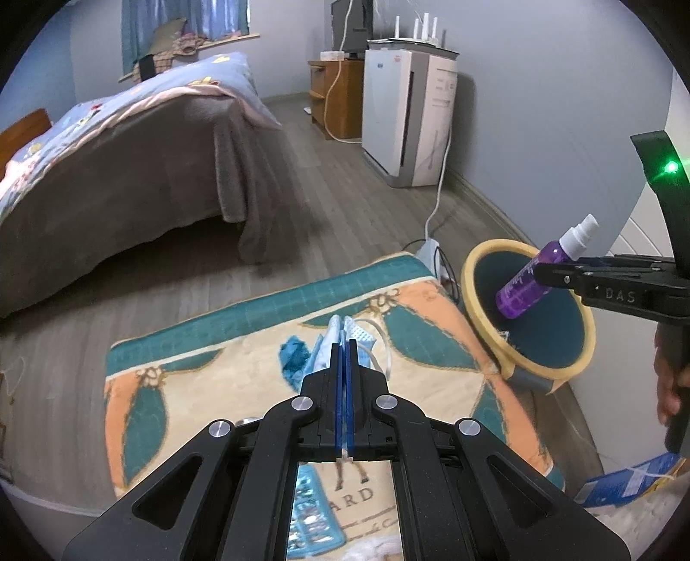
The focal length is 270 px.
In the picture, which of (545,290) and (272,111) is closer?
(545,290)

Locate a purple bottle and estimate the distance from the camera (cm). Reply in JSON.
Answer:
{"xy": [524, 287], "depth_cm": 19.5}

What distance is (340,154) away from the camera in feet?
4.109

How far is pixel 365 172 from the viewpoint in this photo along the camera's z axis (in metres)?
1.104

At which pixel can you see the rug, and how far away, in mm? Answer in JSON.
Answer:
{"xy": [194, 389], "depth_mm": 265}

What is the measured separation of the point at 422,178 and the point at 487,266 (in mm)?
738

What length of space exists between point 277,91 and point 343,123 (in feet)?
5.819

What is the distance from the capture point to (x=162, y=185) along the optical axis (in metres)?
0.515

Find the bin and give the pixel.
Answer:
(483, 311)

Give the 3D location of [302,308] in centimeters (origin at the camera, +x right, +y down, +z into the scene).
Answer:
(-5.5, 3.0, 33.4)

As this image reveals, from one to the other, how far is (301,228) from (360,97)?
0.991m

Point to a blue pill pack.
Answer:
(317, 518)

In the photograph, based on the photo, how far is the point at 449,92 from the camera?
0.734m

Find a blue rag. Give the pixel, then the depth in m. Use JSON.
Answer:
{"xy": [295, 358], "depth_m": 0.271}

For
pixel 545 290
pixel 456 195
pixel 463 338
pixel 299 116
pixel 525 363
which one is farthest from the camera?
pixel 299 116

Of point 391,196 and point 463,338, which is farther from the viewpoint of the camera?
point 391,196

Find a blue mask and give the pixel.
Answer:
(345, 335)

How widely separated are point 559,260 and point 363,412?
193 mm

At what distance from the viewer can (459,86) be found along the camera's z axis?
0.763m

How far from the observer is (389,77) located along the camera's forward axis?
744 millimetres

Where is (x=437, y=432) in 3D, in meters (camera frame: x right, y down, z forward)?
(0.029, 0.046, 0.071)

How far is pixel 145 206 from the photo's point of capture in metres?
0.530

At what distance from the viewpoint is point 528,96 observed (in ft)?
1.652
